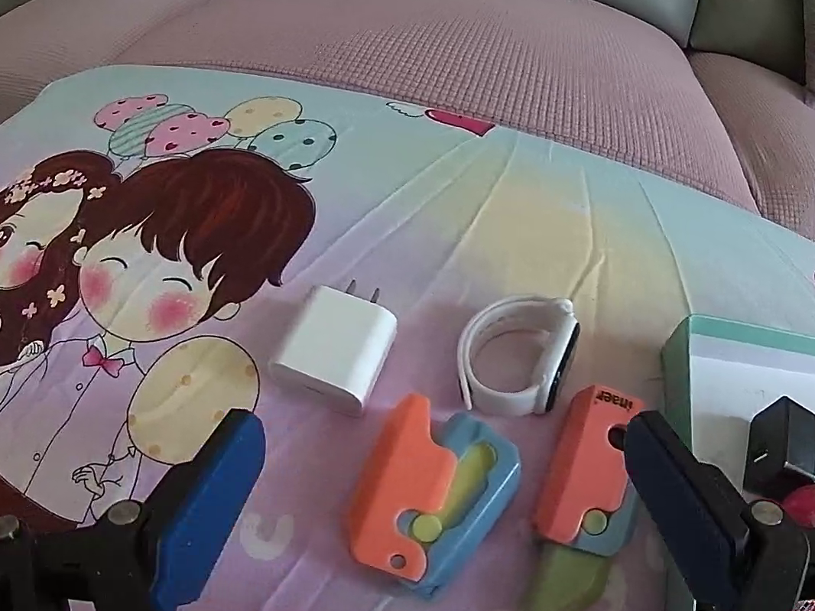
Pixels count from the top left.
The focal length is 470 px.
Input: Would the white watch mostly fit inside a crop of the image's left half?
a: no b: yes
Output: a
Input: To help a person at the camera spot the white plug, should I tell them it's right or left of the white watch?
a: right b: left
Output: b
